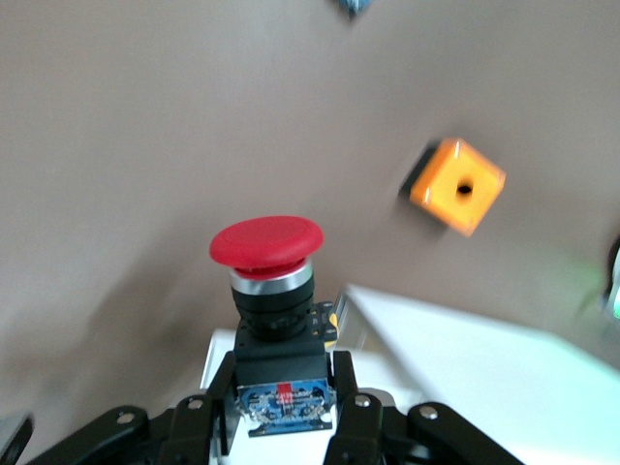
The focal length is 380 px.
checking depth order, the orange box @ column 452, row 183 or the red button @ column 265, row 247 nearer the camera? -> The red button.
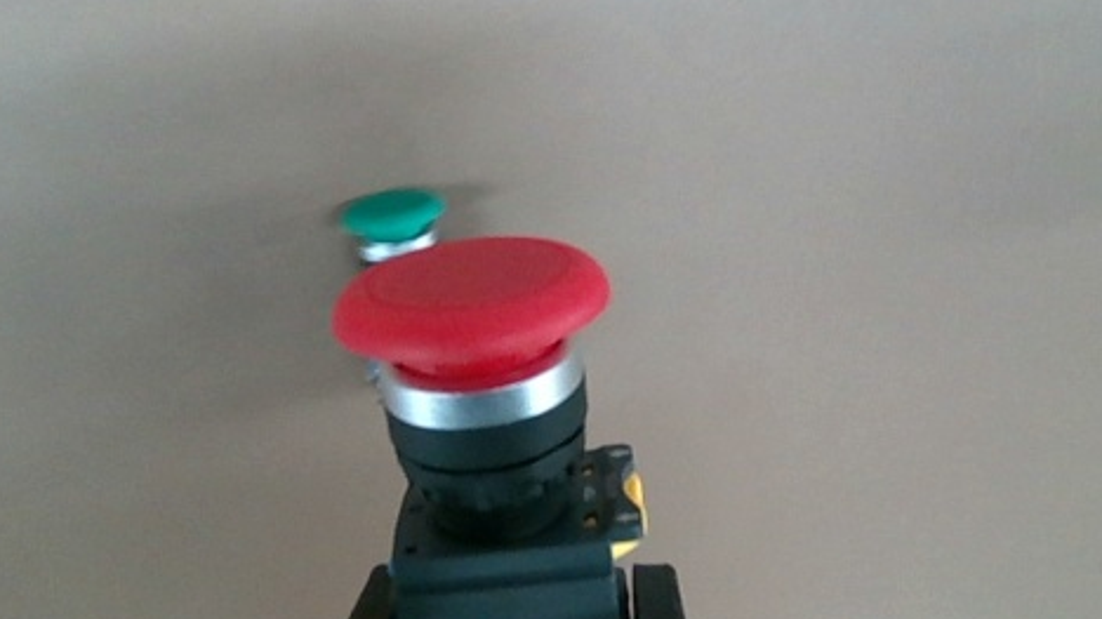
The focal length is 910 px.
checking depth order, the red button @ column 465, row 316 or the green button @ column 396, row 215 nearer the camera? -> The red button.
